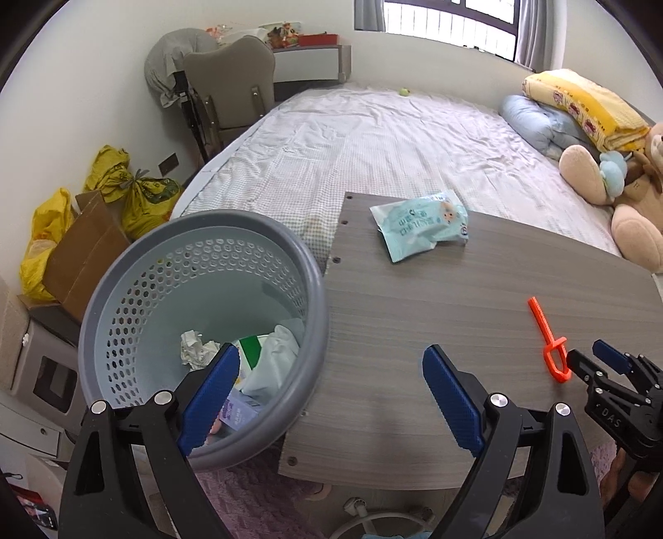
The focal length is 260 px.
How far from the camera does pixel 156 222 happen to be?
3.179 feet

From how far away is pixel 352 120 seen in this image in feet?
2.46

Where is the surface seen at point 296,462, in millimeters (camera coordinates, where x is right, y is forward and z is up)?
(-25, 142, -129)

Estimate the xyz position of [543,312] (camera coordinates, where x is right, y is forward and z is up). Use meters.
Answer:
(0.229, 0.203, -0.038)

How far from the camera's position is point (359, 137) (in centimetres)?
64.8

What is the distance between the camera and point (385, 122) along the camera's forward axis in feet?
2.44

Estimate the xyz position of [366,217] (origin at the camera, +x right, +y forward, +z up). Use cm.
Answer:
(4.0, 28.9, 7.0)

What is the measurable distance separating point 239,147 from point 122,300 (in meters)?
0.60

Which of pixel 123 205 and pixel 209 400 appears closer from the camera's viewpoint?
pixel 209 400

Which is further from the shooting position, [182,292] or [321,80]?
[321,80]

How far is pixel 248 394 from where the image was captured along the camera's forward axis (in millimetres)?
306

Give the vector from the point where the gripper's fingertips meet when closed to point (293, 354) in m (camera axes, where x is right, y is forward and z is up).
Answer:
(-0.054, 0.219, -0.074)

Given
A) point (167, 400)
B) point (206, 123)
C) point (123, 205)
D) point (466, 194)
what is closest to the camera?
point (167, 400)

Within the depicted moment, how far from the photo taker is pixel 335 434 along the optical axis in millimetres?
155

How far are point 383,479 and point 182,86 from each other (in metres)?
1.56

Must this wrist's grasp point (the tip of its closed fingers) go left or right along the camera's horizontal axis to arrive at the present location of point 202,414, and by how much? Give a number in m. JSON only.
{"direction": "left", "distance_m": 0.045}

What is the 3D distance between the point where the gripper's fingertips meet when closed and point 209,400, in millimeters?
70

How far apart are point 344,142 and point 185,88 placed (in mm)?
1027

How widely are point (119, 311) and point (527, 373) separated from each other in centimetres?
43.8

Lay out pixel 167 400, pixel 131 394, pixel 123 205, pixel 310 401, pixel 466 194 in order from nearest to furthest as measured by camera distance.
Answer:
1. pixel 167 400
2. pixel 310 401
3. pixel 131 394
4. pixel 466 194
5. pixel 123 205

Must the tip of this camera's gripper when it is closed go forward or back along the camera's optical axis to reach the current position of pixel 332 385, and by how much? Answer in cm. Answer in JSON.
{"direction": "forward", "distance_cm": 4.7}

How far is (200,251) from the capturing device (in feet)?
0.93

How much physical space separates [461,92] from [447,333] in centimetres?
173.5

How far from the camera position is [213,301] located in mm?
335

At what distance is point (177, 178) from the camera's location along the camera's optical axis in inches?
52.82

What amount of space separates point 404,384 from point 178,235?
0.941 ft

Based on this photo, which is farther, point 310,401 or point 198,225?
point 198,225
